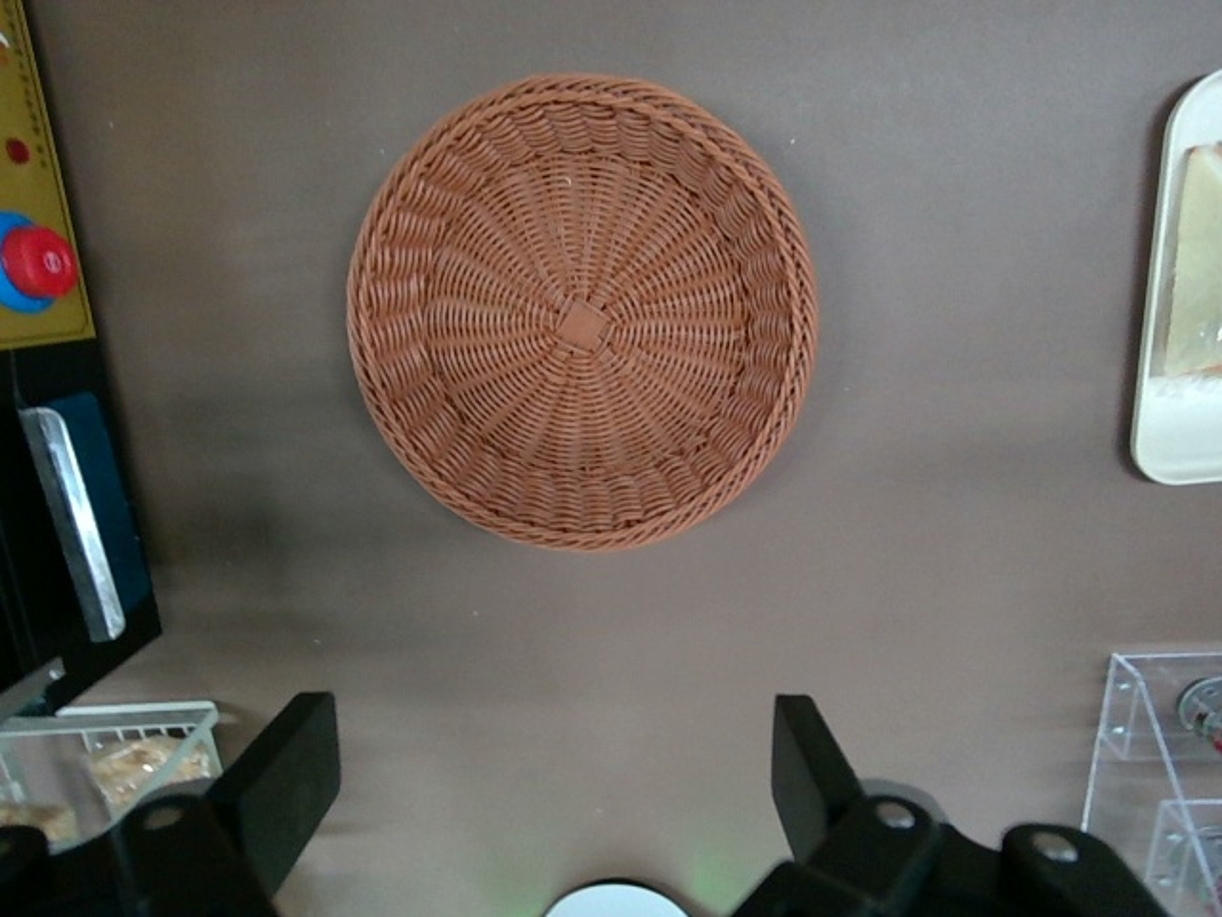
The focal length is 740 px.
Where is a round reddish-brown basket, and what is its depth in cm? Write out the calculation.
Pixel: (583, 319)
Endpoints: (582, 75), (582, 549)
Span in pixels = 549 - 75 = 474 px
Real span ≈ 29.1 cm
Depth = focal length × real span / span in pixels = 740 × 29.1 / 474 = 45.4 cm
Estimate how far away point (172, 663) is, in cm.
61.4
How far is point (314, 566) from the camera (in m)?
0.581
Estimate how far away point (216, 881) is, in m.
0.086
